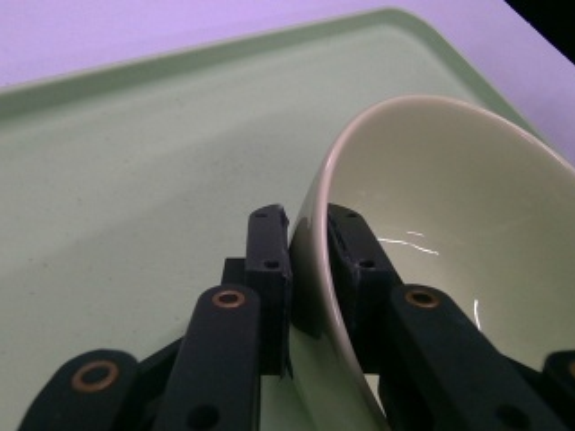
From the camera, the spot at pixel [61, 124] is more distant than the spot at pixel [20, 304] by 3.0cm.
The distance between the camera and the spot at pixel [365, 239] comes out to 8.1cm.
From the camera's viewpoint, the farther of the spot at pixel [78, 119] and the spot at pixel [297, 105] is the spot at pixel [297, 105].
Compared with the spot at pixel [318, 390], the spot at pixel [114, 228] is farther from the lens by 4.6cm.
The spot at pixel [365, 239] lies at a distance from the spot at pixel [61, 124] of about 11.4cm.
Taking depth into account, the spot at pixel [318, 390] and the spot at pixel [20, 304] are 8.3cm apart.
